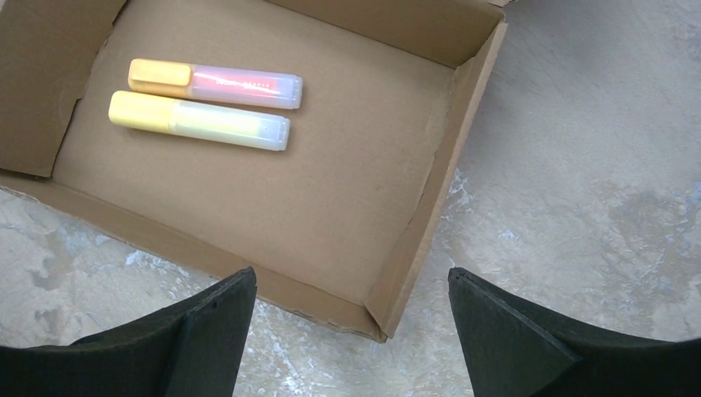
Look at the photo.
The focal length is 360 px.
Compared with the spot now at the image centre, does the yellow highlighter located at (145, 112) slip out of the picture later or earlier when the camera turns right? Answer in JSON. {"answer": "earlier"}
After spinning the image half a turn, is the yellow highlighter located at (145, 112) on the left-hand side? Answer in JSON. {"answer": "no"}
